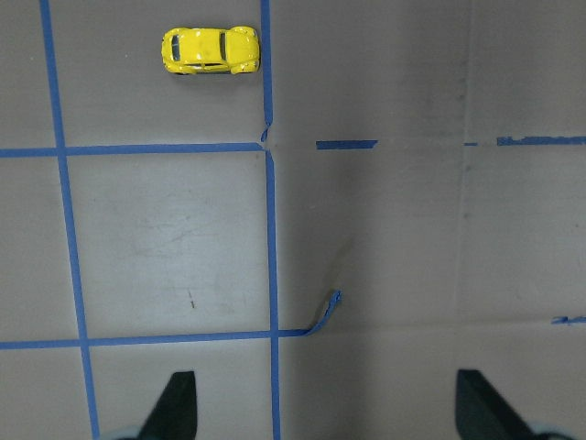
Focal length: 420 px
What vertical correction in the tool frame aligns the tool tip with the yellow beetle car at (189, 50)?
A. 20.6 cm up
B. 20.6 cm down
A
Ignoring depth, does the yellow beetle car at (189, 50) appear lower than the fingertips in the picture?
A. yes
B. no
B
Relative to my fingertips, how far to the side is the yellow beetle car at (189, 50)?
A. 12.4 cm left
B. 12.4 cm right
A
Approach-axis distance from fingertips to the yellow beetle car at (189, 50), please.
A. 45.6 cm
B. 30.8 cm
B
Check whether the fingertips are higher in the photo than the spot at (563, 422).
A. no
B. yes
B
